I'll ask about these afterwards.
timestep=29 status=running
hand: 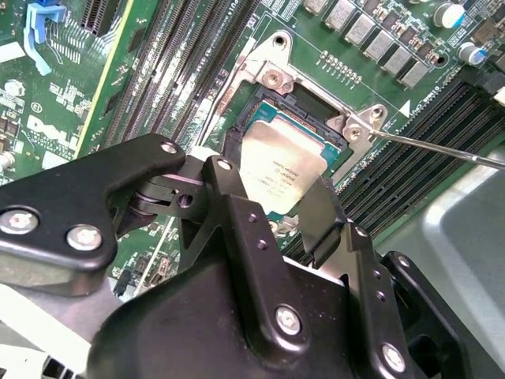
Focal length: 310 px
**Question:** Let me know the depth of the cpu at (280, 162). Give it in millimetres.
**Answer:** It's 149mm away.

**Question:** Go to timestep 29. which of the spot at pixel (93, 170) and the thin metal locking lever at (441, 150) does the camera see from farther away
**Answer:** Probably the thin metal locking lever at (441, 150).

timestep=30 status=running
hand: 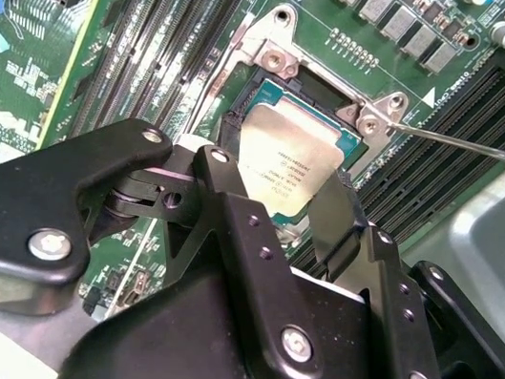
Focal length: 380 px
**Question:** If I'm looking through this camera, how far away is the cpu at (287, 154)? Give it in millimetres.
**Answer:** Looks like 150mm.

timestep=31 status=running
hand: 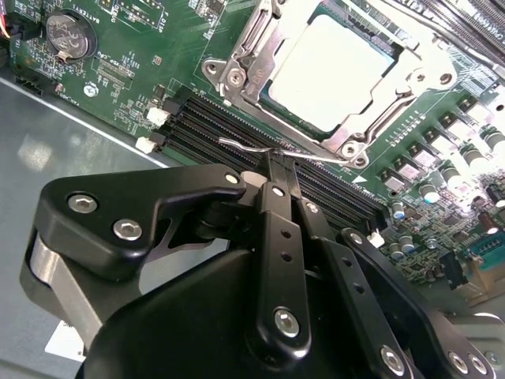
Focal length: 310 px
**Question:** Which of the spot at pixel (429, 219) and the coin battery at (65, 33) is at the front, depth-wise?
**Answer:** That would be the coin battery at (65, 33).

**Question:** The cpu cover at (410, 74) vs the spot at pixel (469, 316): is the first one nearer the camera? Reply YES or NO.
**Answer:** YES.

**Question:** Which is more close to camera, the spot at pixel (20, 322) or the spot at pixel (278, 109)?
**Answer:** The spot at pixel (20, 322), it seems.

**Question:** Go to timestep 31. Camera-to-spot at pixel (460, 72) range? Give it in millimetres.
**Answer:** Looks like 139mm.

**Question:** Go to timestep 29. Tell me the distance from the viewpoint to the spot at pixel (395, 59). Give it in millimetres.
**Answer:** Its depth is about 127mm.

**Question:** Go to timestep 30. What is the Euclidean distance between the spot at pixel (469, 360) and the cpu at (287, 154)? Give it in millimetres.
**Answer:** About 89mm.

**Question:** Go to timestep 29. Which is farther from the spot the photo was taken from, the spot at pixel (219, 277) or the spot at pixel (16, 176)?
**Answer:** Farther: the spot at pixel (16, 176)

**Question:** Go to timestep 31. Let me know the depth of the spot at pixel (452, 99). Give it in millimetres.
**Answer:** Estimated at 147mm.

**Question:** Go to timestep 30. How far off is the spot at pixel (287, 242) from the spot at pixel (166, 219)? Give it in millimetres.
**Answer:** About 91mm.

